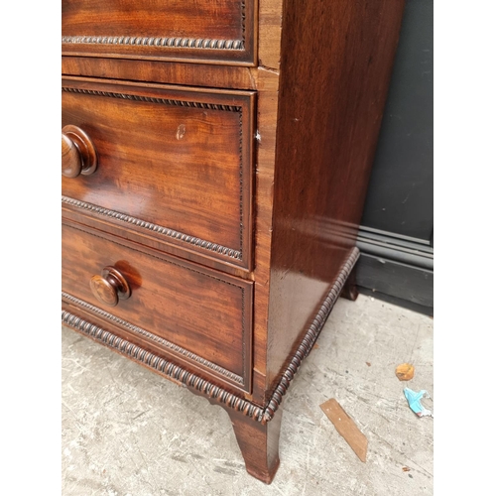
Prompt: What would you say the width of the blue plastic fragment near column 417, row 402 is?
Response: I'd say 0.036 meters.

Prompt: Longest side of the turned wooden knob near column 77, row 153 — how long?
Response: Best guess, 0.063 meters.

